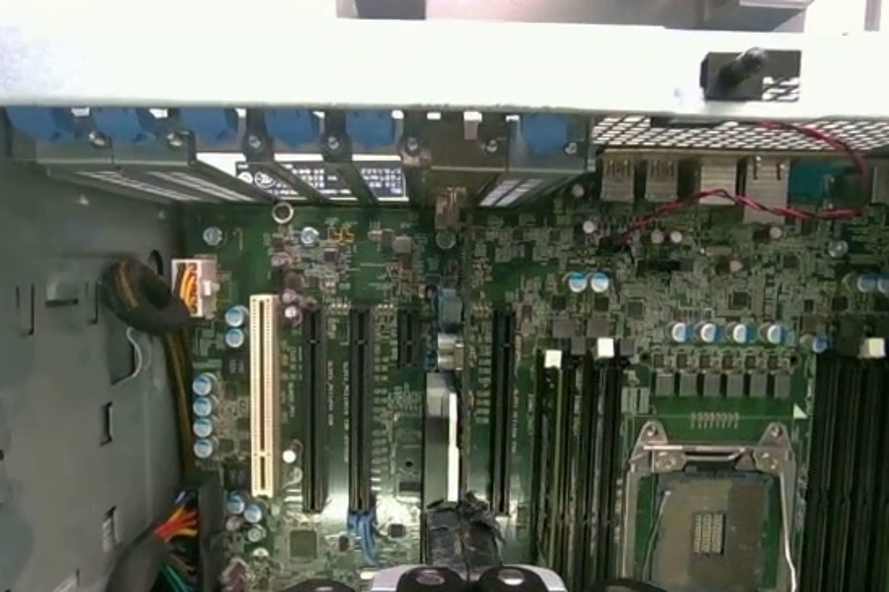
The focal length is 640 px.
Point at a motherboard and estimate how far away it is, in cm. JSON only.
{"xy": [583, 360], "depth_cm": 27.2}
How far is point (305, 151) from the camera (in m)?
0.163
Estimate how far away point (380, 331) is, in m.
0.277
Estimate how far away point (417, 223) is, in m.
0.273
